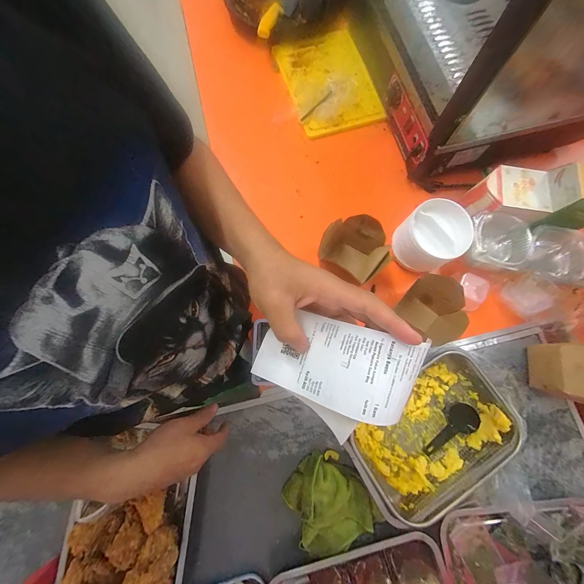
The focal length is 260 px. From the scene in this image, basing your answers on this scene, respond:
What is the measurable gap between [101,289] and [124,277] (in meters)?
0.017

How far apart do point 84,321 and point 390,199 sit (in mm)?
713

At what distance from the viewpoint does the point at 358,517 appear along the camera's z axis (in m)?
0.477

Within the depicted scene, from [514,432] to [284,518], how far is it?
0.463m

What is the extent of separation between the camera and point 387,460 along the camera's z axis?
50.4 centimetres

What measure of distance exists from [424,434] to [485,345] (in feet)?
0.779

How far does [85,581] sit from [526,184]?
1.113 metres

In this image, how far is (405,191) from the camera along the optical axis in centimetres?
68.2

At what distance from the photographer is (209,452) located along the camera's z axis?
36.4 cm

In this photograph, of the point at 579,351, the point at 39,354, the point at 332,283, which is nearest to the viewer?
the point at 39,354

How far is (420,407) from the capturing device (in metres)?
0.530

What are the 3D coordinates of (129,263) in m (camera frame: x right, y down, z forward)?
(-0.123, -0.022, 0.195)

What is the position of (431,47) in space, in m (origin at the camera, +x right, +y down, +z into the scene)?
(0.335, -0.588, 0.617)

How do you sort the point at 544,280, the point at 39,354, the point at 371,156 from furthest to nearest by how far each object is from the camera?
1. the point at 371,156
2. the point at 544,280
3. the point at 39,354

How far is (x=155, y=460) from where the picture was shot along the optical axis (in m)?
0.313

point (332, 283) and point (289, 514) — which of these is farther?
point (289, 514)

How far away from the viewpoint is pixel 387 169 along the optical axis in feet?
2.256

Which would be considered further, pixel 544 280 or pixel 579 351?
pixel 544 280

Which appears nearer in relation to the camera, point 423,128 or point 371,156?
point 423,128

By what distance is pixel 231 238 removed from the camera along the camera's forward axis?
0.953 ft

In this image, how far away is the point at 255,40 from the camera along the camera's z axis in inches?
30.10

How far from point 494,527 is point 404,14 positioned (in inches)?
45.61

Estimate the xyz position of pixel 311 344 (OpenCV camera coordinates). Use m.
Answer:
(0.020, 0.052, 0.257)
